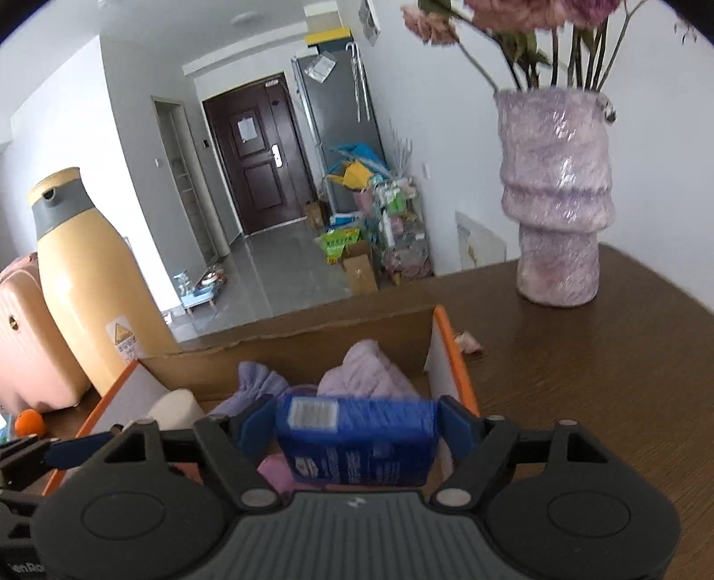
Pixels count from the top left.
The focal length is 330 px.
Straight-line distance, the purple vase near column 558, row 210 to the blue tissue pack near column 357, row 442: 294 mm.
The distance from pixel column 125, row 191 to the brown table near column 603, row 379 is 2930 mm.
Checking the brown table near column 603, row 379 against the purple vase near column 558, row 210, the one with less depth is the brown table.
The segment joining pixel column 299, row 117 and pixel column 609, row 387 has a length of 4585 mm.
